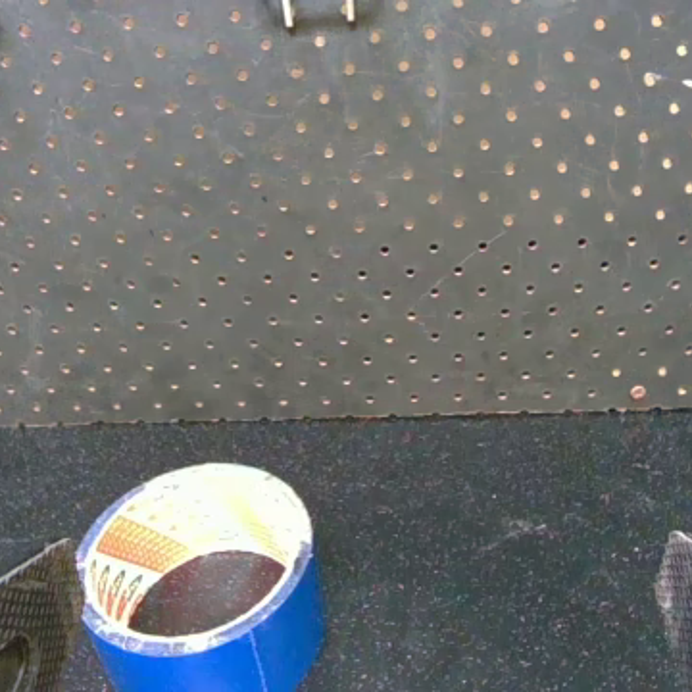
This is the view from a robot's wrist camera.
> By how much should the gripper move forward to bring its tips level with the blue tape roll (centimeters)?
Approx. 6.7 cm.
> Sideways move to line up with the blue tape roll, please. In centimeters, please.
Something like 4.1 cm left.
